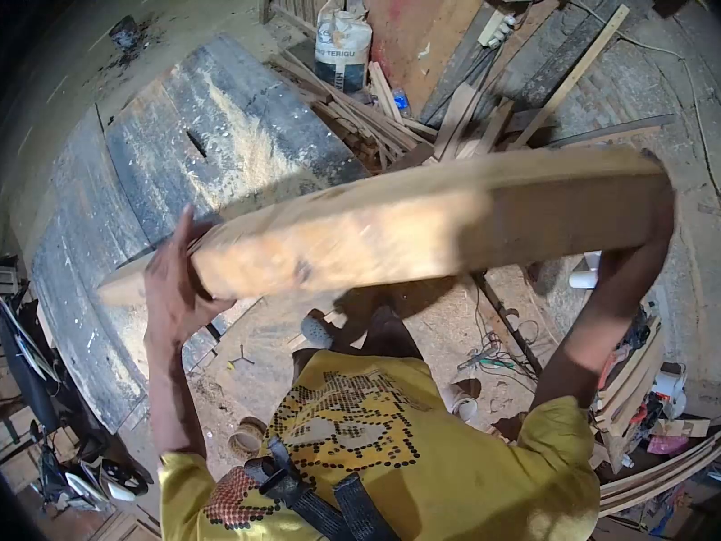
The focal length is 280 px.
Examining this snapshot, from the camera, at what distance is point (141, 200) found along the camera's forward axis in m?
0.60

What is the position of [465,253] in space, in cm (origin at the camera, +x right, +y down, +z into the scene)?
(7.6, -1.2, 19.2)

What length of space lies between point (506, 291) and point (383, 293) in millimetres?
781

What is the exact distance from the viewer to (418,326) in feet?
4.84

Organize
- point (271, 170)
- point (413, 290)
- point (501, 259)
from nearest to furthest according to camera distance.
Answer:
point (501, 259) → point (271, 170) → point (413, 290)

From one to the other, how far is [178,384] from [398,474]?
0.967 ft

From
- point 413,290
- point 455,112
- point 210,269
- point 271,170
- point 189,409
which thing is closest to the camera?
point 210,269

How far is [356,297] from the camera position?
141.8 centimetres

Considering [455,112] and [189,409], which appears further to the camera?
[455,112]

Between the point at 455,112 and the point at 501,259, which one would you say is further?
the point at 455,112

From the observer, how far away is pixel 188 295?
26.8cm

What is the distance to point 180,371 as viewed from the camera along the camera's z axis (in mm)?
299

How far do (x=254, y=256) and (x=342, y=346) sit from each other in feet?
4.26

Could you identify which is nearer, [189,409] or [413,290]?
[189,409]

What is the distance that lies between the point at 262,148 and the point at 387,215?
0.59m

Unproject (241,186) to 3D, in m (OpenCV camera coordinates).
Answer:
(-0.302, -0.210, 0.631)

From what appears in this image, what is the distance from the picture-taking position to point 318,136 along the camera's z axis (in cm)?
65.5

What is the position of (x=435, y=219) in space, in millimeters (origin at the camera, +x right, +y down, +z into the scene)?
(50, -34, 180)

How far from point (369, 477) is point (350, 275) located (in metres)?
0.18

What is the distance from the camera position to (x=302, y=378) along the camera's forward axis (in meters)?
0.48

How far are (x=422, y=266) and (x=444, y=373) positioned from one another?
147.5 centimetres

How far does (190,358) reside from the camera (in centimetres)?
61.4

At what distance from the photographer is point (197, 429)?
1.020ft
